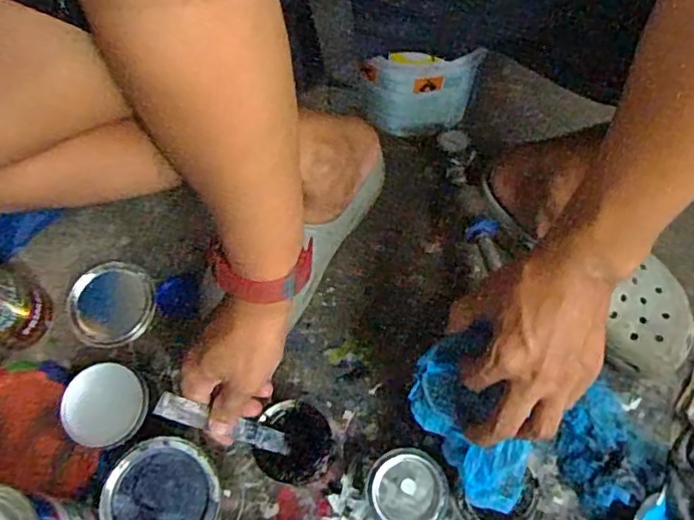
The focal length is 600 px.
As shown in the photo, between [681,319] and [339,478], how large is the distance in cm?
38.2

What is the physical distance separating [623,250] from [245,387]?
294mm

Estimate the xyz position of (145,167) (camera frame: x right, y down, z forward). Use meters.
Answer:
(-0.139, -0.064, 0.421)

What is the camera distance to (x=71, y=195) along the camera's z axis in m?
0.393

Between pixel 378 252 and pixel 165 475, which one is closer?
pixel 165 475

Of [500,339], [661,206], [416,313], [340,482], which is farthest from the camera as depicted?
[416,313]

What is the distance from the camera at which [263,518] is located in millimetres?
602

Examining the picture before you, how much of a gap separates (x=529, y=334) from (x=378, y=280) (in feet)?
0.913

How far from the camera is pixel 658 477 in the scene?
0.567 meters

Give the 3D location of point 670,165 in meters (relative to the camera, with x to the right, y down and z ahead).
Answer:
(0.188, -0.055, 0.345)

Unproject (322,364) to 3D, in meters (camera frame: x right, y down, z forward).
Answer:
(-0.026, 0.114, 0.655)

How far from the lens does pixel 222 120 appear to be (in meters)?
0.336

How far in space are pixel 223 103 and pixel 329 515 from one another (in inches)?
17.19

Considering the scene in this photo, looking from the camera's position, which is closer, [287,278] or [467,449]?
[287,278]

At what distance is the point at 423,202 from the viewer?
70.1 cm

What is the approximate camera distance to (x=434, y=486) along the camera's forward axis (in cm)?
54.3

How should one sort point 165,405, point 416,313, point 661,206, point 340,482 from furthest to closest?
1. point 416,313
2. point 340,482
3. point 165,405
4. point 661,206

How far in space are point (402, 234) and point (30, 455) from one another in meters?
0.450

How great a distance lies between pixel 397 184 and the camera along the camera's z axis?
27.75 inches

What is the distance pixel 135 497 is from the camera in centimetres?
51.9

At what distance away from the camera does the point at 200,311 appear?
66.2 centimetres

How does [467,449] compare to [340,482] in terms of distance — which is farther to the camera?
[340,482]

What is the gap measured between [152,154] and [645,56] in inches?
12.58
